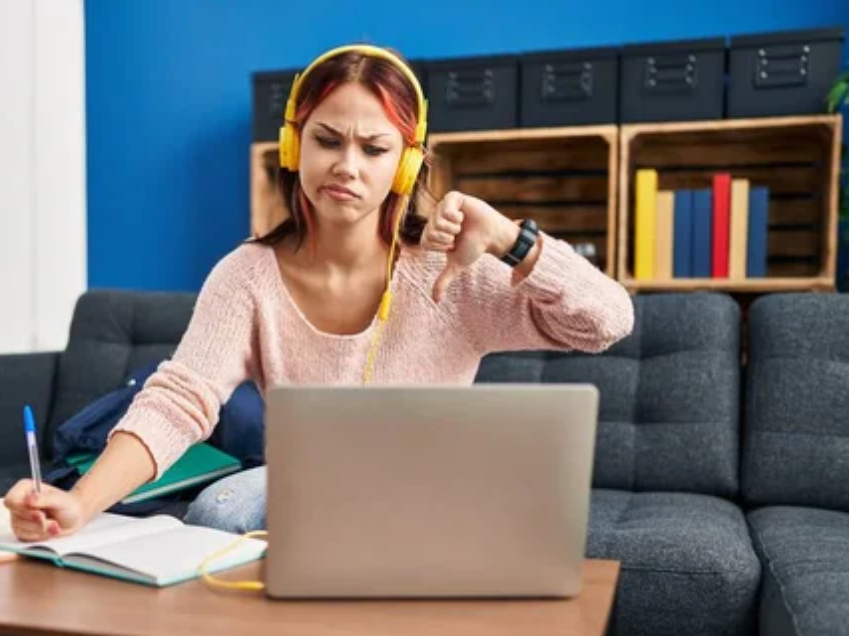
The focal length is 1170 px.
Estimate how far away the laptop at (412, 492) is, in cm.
84.3
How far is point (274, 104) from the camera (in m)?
3.488
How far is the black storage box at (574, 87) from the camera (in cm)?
322.1
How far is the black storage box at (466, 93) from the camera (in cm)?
330.9
